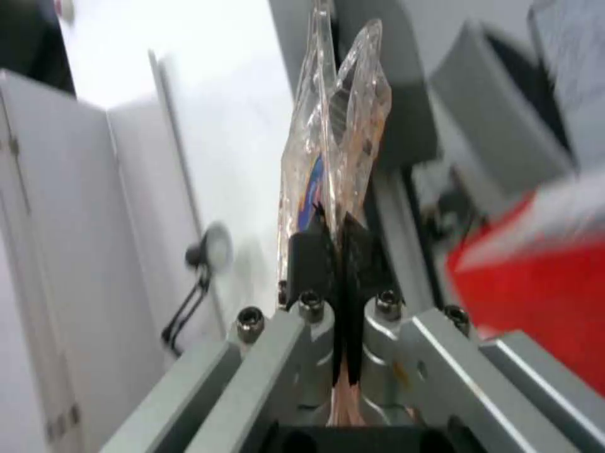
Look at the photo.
<question>What distance separates the surface at (101, 360) from the camera? [cm] Number only.</question>
<answer>113</answer>
<question>Could you check if the surface at (50, 232) is closer to the camera than 40 centimeters?</question>
<answer>no</answer>
<question>hey which is further back, the surface at (160, 324) or the surface at (565, 76)</question>
<answer>surface at (565, 76)</answer>
<question>Tell me how far it is between the surface at (55, 433) and the surface at (160, 324). [cm] Number only.</question>
<answer>45</answer>
<question>How far is the surface at (55, 433) from where the picture was taken? [cm] Number only.</question>
<answer>96</answer>
<question>distance from the surface at (50, 232) to the surface at (101, 360)? [cm] Number only.</question>
<answer>39</answer>
<question>How far does the surface at (156, 122) lie from the point of view of this shot? [cm] Number only.</question>
<answer>121</answer>
